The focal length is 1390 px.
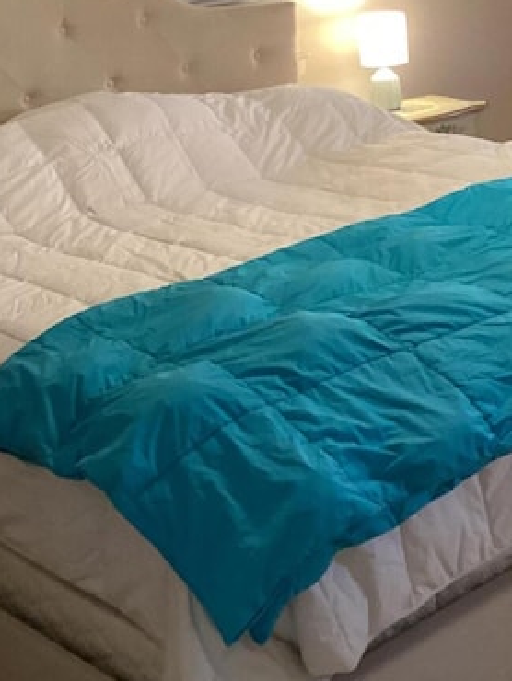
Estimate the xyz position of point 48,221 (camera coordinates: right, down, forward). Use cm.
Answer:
(-47, -27, 314)

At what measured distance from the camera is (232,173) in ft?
11.5

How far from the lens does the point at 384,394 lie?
202cm

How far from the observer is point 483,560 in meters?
2.09

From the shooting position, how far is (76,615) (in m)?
2.19

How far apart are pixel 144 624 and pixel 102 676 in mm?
127

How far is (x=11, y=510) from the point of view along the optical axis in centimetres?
226

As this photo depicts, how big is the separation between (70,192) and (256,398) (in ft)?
4.62

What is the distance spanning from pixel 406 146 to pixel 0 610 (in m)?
1.79

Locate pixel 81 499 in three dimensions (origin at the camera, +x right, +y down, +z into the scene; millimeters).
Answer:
(-257, 233, 2092)

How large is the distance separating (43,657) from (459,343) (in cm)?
80

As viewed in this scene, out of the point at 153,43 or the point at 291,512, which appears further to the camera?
the point at 153,43

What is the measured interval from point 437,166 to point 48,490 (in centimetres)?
161

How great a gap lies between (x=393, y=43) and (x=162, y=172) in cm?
121

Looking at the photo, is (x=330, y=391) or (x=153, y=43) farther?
(x=153, y=43)

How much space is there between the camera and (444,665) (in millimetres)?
2092

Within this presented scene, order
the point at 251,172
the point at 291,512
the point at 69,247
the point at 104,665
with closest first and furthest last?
the point at 291,512 < the point at 104,665 < the point at 69,247 < the point at 251,172

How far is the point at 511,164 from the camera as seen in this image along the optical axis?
3365 mm

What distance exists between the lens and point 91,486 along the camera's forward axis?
2.06 meters

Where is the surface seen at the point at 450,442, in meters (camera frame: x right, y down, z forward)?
(0.27, 0.14, 1.95)

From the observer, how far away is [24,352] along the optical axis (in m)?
2.30

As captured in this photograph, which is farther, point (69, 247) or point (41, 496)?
point (69, 247)

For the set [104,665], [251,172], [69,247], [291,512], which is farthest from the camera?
[251,172]
